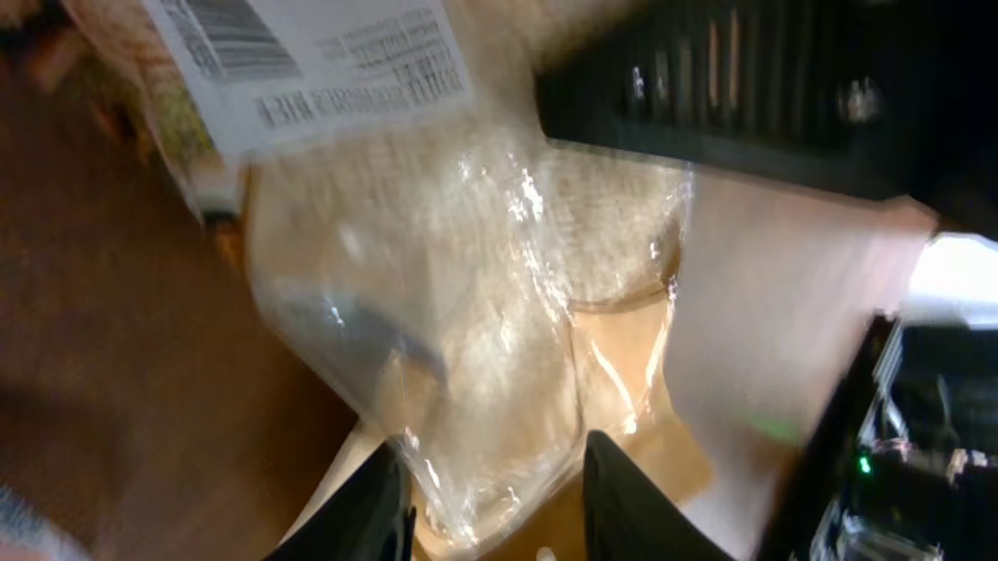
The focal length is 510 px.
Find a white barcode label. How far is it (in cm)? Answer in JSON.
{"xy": [303, 69], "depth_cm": 12.0}
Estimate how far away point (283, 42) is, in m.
0.115
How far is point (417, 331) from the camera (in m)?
0.150
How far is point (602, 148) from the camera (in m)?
0.118
